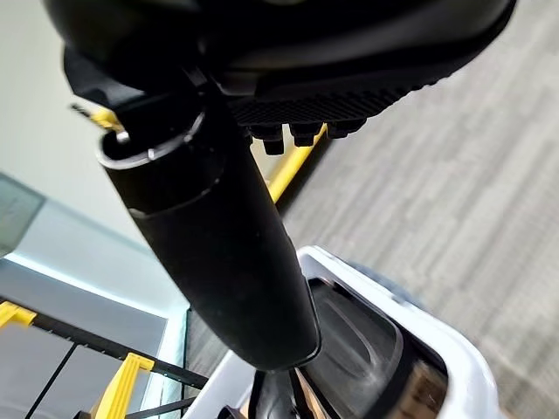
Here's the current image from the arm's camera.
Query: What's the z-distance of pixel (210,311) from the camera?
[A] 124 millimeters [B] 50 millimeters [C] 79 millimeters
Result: C
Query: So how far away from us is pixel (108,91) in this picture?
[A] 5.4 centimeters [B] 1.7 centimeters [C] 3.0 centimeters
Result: A
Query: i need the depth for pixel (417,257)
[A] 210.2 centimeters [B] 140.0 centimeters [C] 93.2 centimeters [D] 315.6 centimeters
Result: C
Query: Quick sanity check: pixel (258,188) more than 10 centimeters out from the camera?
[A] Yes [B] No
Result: B
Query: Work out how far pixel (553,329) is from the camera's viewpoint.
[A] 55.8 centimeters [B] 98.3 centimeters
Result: A
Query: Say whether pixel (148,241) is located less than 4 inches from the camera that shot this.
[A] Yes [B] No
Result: A
